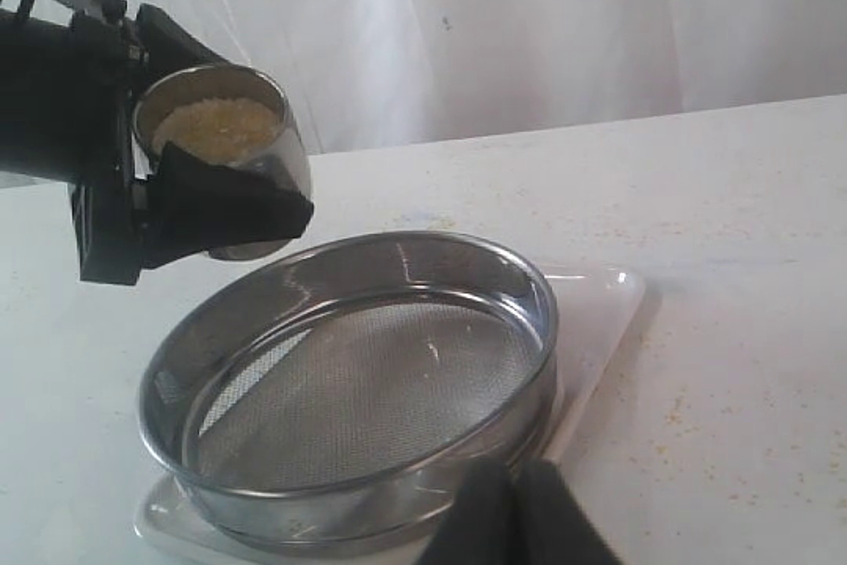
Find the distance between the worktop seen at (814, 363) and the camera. 386 millimetres
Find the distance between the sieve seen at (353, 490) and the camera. 300 millimetres
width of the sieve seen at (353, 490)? 199 millimetres
